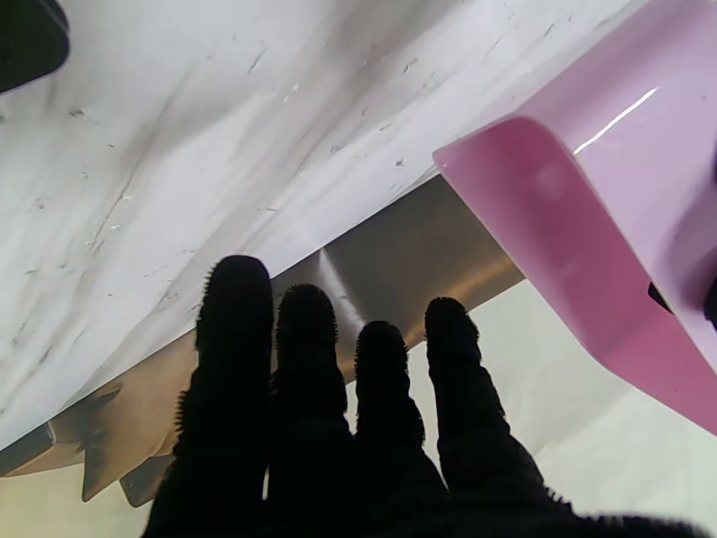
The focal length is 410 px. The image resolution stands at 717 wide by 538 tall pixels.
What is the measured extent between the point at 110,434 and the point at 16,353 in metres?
0.26

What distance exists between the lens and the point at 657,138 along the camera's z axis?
0.10 meters

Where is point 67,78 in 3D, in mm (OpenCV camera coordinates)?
(-117, -77, 175)

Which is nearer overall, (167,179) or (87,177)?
(87,177)

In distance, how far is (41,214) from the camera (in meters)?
0.24

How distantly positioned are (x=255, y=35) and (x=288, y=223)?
0.24m

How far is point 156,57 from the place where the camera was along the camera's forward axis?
7.36 inches

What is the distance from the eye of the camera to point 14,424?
534 mm

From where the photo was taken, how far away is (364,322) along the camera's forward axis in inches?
21.23

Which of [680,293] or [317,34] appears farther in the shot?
[317,34]

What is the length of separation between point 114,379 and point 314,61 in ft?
1.78

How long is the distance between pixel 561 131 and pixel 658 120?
2.9cm

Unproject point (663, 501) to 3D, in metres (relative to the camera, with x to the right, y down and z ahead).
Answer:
(0.354, 0.270, 0.438)

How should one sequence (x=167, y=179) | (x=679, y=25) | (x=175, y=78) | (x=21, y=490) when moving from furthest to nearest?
1. (x=21, y=490)
2. (x=167, y=179)
3. (x=175, y=78)
4. (x=679, y=25)

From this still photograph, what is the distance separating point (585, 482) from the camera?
456 mm

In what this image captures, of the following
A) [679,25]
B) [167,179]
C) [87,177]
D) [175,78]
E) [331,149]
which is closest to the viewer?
[679,25]

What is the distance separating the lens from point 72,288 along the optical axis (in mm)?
322

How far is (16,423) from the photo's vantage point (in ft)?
1.75

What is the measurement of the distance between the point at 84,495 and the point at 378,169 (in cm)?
57.1

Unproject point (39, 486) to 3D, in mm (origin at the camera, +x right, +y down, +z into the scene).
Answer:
(-429, 294, 581)

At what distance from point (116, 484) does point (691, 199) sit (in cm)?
68.2

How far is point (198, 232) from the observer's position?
34.9 centimetres

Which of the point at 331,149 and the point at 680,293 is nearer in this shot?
the point at 680,293
